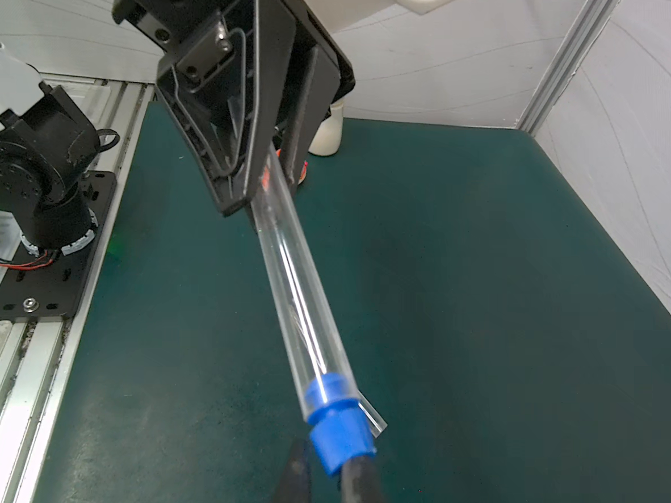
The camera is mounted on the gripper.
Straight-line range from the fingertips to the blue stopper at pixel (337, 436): 1.1 cm.
